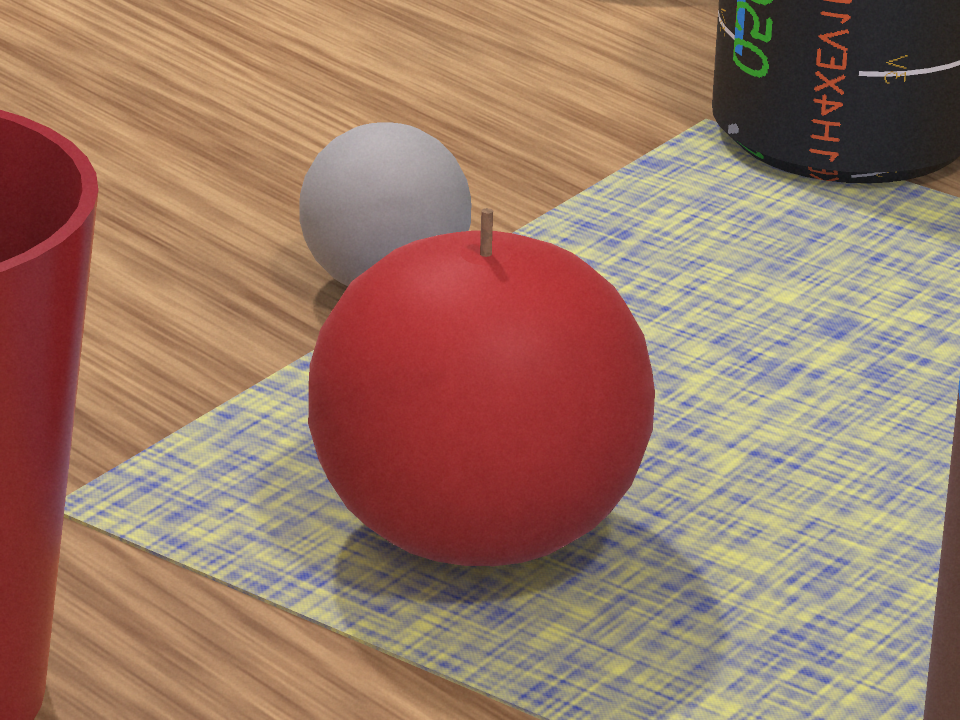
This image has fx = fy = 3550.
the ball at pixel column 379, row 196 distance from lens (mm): 858
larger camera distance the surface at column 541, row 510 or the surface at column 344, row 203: surface at column 344, row 203
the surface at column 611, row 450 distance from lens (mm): 745
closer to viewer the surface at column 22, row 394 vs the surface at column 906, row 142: surface at column 22, row 394
